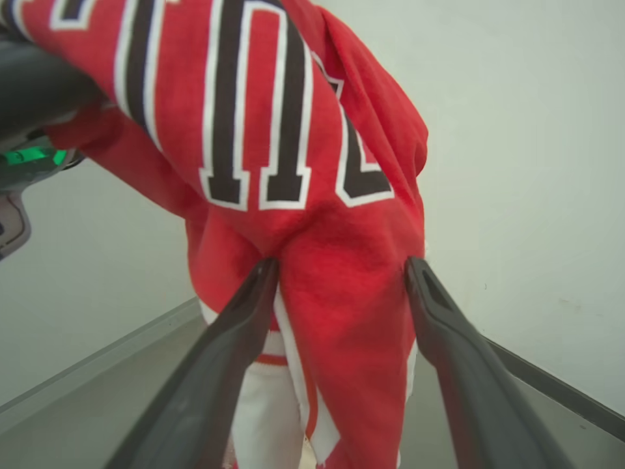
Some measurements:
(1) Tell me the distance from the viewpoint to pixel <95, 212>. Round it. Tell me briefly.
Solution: Roughly 59 cm from the viewpoint.
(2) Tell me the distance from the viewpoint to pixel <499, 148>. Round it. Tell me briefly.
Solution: Roughly 42 cm from the viewpoint.
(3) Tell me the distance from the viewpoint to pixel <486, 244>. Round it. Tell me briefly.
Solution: Roughly 50 cm from the viewpoint.
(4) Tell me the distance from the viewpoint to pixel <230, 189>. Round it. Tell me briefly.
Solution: Roughly 9 cm from the viewpoint.
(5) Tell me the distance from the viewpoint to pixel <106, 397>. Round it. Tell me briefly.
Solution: Roughly 61 cm from the viewpoint.
